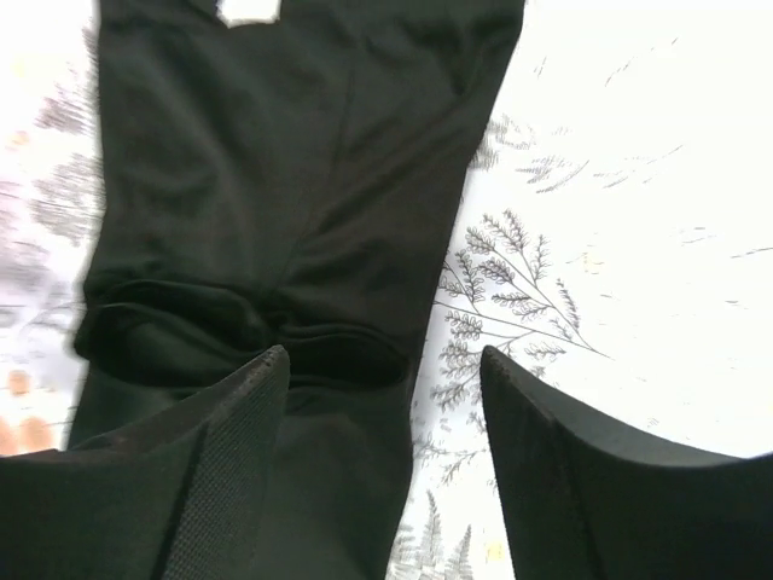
> Determine whether the gripper is lined up with the black t-shirt at pixel (277, 181) to a tolerance of 3 cm.
Options: Yes | No
No
> Distance the end effector must still advance to draw even with the black t-shirt at pixel (277, 181)?
Options: 12.1 cm | 18.6 cm
12.1 cm
